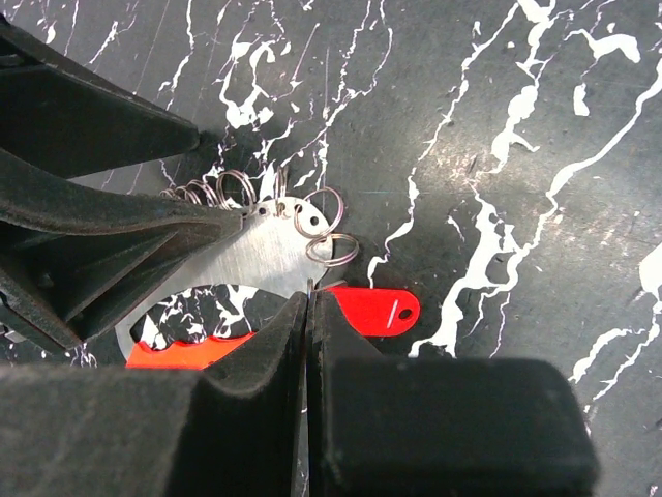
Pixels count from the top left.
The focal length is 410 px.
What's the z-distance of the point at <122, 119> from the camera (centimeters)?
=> 16.8 cm.
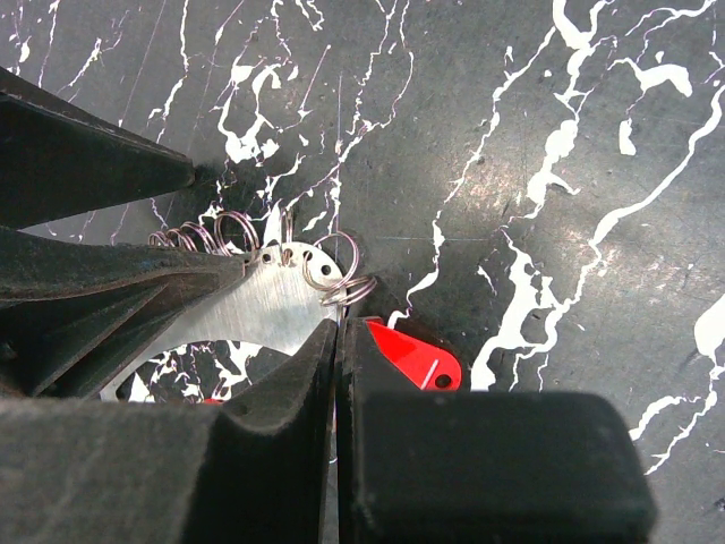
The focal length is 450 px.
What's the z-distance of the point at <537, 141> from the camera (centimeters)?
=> 15.1 cm.
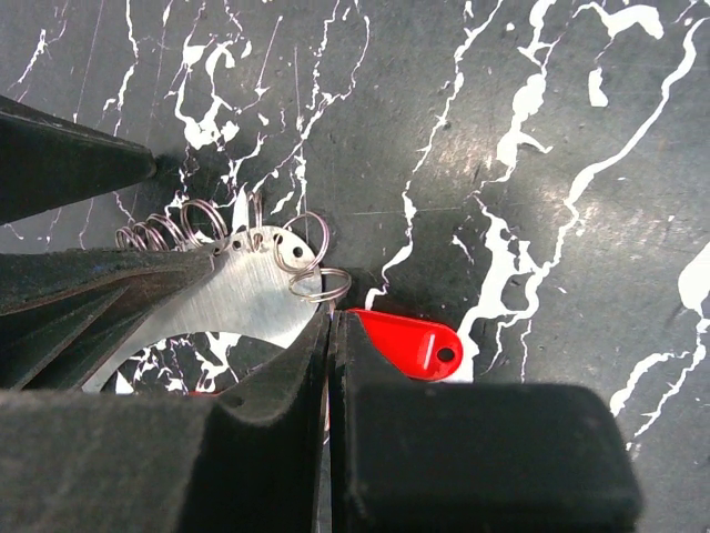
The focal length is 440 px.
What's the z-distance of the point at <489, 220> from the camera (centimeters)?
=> 14.7 cm.
